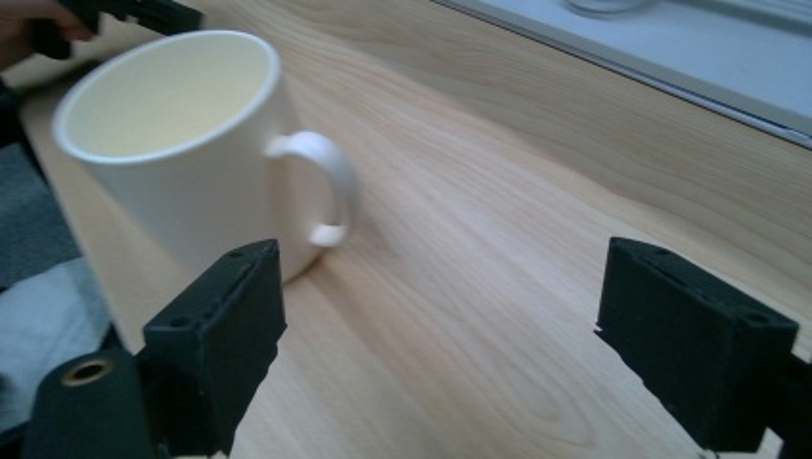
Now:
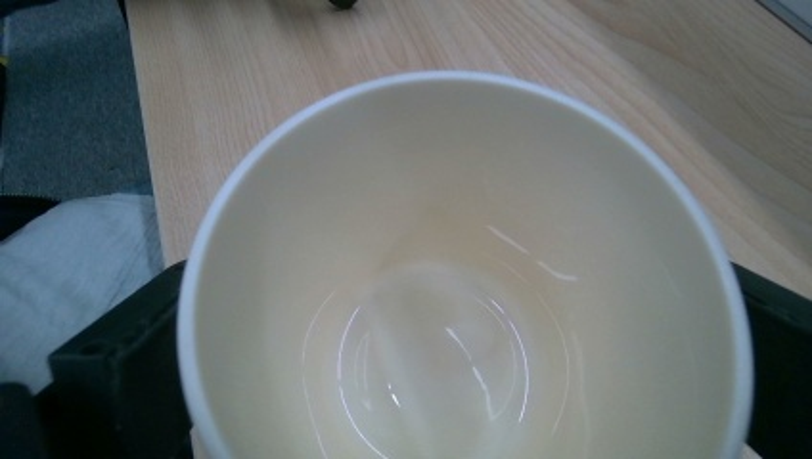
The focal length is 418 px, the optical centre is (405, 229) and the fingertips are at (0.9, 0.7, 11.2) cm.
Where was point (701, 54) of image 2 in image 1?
[411, 37]
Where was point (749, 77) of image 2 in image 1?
[439, 40]
